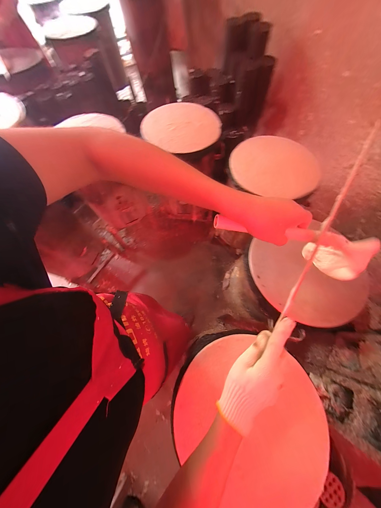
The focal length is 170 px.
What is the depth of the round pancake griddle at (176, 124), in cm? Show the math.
Edge pixels: (139, 128), (221, 128)
Physical span ≈ 39.5 cm
Span in the image = 221 - 139 = 82 px
Distance from the camera = focal length * physical span / span in the image = 170 * 39.5 / 82 = 81.9 cm
